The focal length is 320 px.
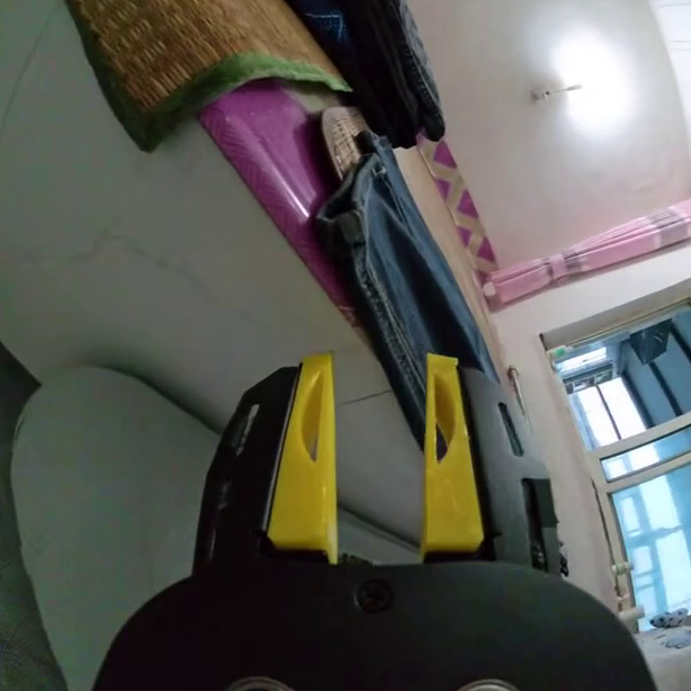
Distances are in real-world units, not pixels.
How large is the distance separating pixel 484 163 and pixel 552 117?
612mm

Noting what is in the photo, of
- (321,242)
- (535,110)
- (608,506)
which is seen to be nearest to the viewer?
(321,242)

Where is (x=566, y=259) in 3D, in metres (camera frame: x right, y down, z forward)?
(1.597, -0.647, 1.913)

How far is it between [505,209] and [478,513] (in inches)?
99.87

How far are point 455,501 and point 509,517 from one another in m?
0.013

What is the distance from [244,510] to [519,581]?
0.061 meters

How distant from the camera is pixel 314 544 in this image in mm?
61

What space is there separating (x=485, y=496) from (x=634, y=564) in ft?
5.893

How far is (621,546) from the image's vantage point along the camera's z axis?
2.972 ft

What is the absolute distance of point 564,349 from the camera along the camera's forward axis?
174.9 cm

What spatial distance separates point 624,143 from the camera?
1443 mm

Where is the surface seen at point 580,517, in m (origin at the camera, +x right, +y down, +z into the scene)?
(1.039, 0.783, 1.051)

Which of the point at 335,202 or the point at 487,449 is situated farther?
the point at 335,202

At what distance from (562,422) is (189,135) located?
6.025ft

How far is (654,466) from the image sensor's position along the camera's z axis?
1046 millimetres

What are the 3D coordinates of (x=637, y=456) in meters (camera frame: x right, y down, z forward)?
(1.554, 0.602, 1.176)

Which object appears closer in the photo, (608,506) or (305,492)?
(305,492)

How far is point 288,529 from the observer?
0.209 feet

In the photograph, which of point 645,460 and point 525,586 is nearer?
point 525,586

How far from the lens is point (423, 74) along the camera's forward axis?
412 mm

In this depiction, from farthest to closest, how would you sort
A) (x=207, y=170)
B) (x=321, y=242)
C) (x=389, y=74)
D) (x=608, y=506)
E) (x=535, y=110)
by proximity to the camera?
(x=535, y=110) → (x=608, y=506) → (x=389, y=74) → (x=321, y=242) → (x=207, y=170)

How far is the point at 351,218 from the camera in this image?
195 mm

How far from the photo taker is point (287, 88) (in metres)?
0.236
